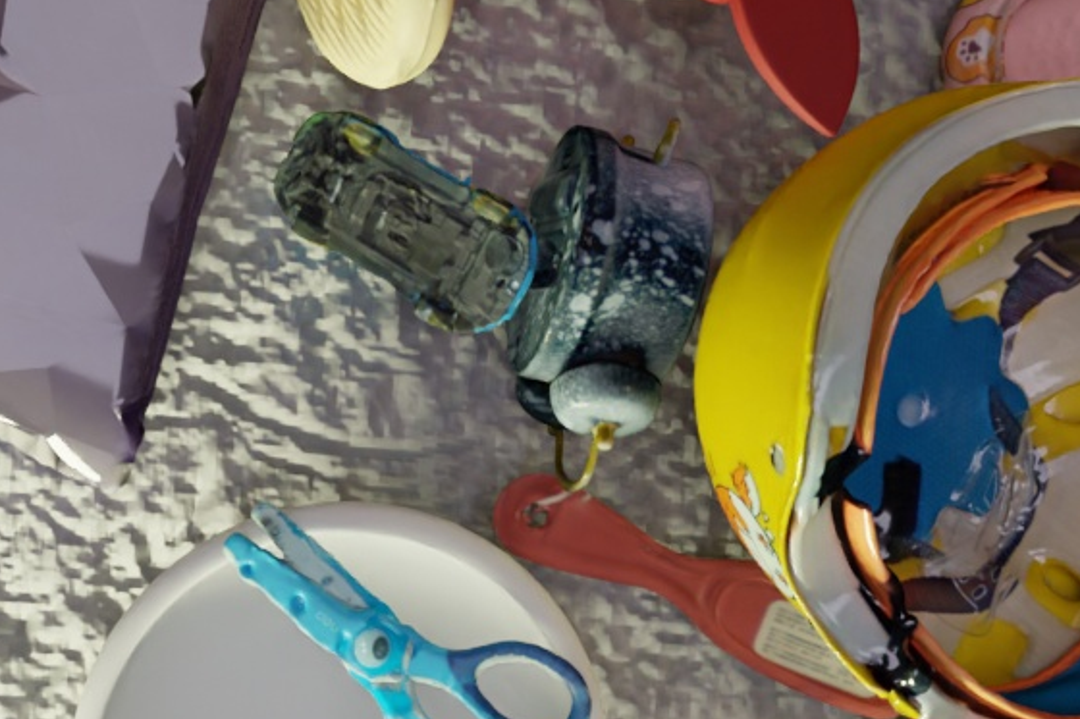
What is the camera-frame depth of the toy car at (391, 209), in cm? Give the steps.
Opposite edges: (286, 154), (524, 298)
Actual size across the view ≈ 9.6 cm
Size in the image = sqrt((524 - 286)^2 + (298 - 154)^2) = 278 px
Focal length ≈ 1770 px
Depth = focal length * actual size / size in the image = 1770 * 9.6 / 278 = 61.1 cm
